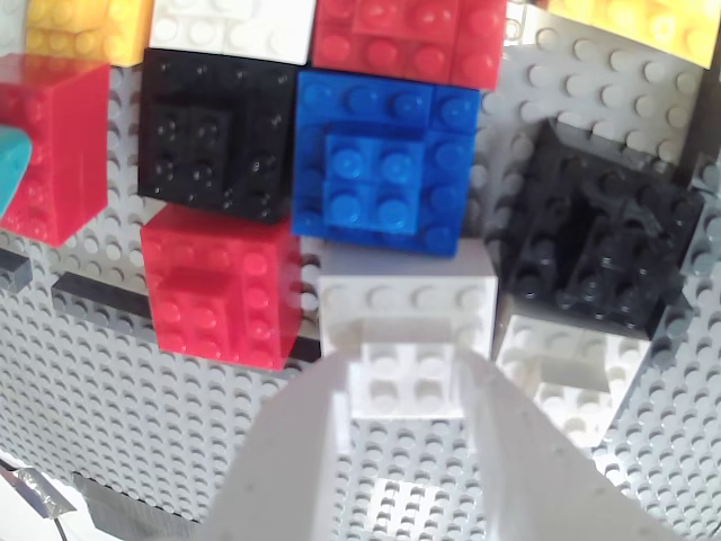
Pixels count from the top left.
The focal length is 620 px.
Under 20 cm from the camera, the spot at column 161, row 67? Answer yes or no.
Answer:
Yes
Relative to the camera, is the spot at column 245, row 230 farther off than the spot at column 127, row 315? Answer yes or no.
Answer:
No
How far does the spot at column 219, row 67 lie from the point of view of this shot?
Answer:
~10.5 cm
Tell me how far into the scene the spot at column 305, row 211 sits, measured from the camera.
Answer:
~11.3 cm
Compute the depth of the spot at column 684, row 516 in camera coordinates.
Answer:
~16.4 cm
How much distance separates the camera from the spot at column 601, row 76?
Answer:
~11.1 cm
